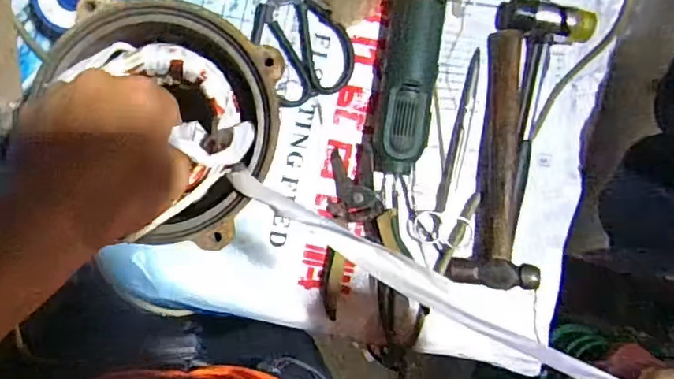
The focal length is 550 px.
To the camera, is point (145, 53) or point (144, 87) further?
point (145, 53)

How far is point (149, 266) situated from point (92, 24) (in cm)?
26.2

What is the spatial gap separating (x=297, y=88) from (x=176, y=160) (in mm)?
251

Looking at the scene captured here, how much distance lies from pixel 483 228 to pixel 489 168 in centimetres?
5.7

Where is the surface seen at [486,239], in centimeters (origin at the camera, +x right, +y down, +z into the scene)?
(13.5, 4.5, 53.1)

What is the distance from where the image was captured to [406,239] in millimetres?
539

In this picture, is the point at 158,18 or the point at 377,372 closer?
the point at 158,18

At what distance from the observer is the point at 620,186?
0.548m

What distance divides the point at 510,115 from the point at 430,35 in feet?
0.354

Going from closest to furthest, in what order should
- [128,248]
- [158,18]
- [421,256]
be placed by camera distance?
1. [158,18]
2. [128,248]
3. [421,256]

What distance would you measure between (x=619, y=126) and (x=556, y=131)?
0.054 metres

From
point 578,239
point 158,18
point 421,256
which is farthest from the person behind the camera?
point 578,239

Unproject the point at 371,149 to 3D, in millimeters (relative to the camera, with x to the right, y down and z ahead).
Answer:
(30, -38, 520)

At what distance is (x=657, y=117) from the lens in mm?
514

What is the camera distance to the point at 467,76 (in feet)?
1.795

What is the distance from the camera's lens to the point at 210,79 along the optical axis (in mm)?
341

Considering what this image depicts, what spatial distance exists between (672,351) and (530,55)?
28.7 cm

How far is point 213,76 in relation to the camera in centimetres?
34.2

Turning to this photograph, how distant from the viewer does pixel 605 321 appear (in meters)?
0.579

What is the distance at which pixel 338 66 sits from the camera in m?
0.526

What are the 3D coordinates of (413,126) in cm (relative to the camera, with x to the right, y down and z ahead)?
(6.7, -5.8, 50.4)

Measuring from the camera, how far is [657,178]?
1.676 feet

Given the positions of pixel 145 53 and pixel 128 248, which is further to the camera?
pixel 128 248
